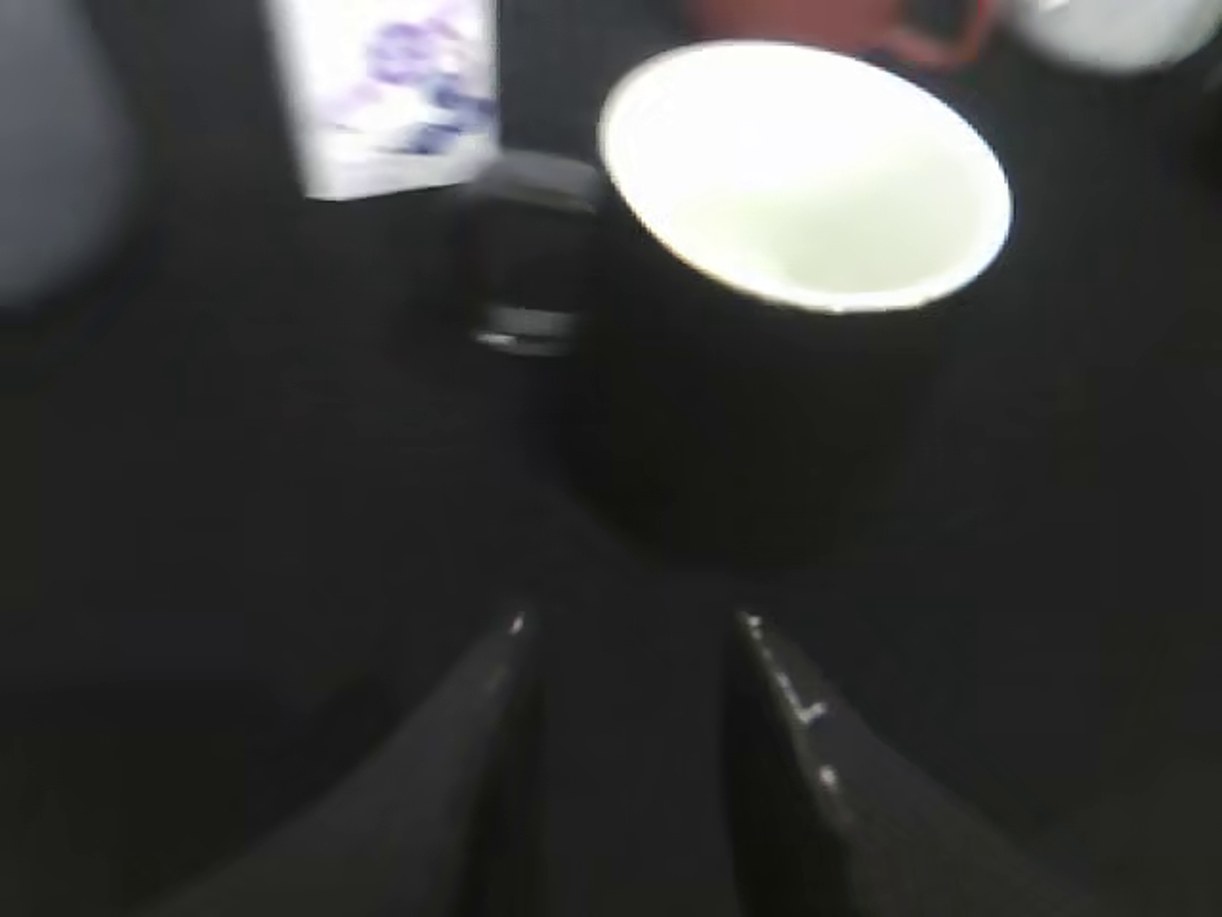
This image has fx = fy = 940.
Prompt: Left or right: which way does the handle travel to reach the cup in this shot?
Response: Left

Prompt: In this gripper camera view, is the cup too wide to fit between fingers that open to 2 inches? Write 1 for yes and 0 for no.
Response: 1

Prompt: quick depth q: does the handle need to go farther from the cam or closer to the cam to get to the cup?
Response: Closer

Prompt: which way does the handle move in the image to get to the cup, up or down?
Response: Down

